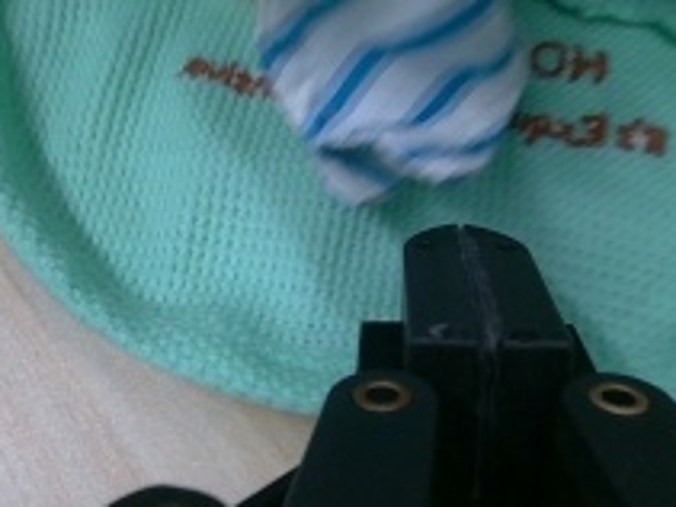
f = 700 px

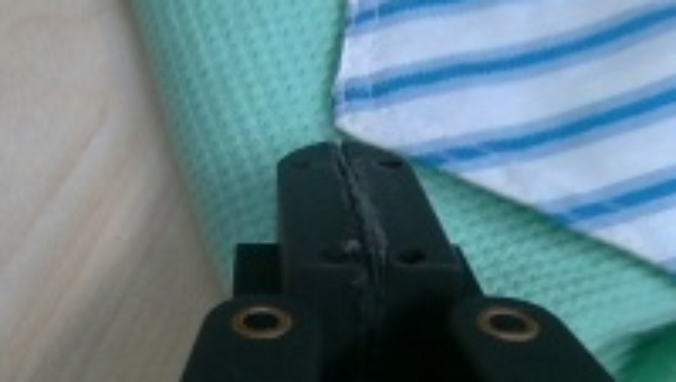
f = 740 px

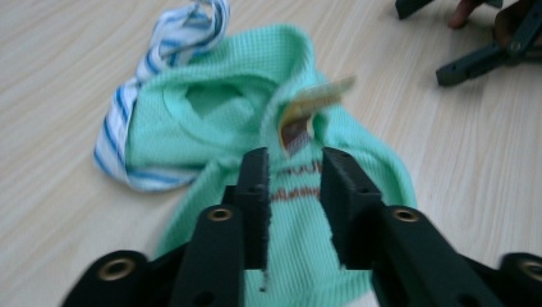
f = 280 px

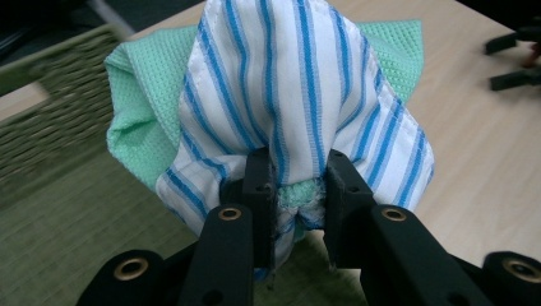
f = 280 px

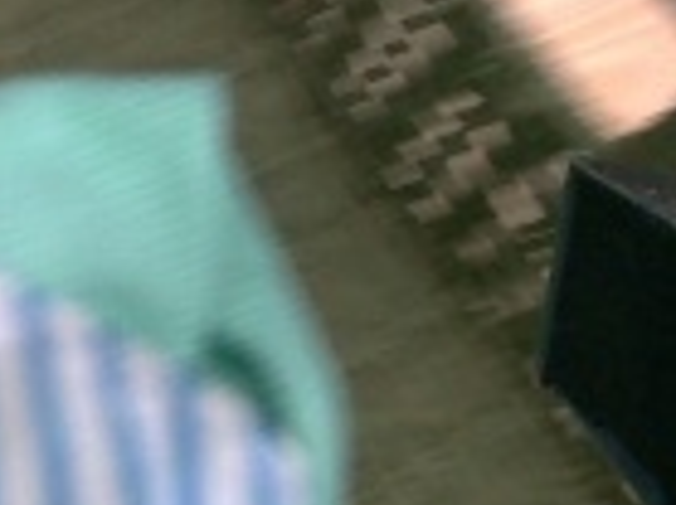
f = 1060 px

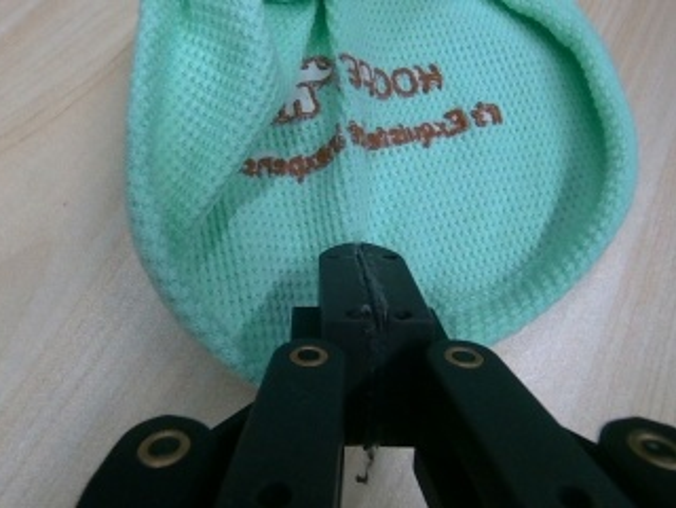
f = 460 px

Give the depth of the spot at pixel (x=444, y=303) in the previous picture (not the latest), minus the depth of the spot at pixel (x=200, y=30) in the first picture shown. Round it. 10 centimeters
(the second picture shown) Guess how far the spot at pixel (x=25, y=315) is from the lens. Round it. approximately 12 centimeters
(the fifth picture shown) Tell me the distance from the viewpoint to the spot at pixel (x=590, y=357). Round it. approximately 10 centimeters
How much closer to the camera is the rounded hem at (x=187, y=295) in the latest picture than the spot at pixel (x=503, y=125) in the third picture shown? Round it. 13 centimeters
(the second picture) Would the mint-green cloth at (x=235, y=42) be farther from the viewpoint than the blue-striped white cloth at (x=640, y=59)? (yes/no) no
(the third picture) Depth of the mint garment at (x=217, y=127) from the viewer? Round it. approximately 17 centimeters
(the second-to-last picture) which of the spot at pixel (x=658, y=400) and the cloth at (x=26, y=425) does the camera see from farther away the cloth at (x=26, y=425)
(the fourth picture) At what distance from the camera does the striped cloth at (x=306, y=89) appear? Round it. approximately 9 centimeters
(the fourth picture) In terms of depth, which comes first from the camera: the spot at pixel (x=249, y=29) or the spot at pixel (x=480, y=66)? the spot at pixel (x=249, y=29)
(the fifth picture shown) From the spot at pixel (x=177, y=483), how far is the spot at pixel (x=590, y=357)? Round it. approximately 13 centimeters
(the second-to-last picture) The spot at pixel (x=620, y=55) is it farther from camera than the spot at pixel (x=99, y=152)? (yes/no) yes
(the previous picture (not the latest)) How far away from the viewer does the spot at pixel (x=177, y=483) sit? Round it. approximately 21 centimeters
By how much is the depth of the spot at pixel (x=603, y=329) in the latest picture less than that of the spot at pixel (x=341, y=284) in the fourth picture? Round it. 14 centimeters
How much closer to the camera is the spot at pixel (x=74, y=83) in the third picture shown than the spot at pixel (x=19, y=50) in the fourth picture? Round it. 115 centimeters
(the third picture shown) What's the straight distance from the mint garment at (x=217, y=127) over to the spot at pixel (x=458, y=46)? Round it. approximately 24 centimeters
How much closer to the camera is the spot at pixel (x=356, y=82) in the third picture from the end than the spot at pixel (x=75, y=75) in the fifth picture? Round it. 14 centimeters
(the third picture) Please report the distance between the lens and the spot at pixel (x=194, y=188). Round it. approximately 15 centimeters
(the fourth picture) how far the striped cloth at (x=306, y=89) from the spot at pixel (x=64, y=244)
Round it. approximately 30 centimeters
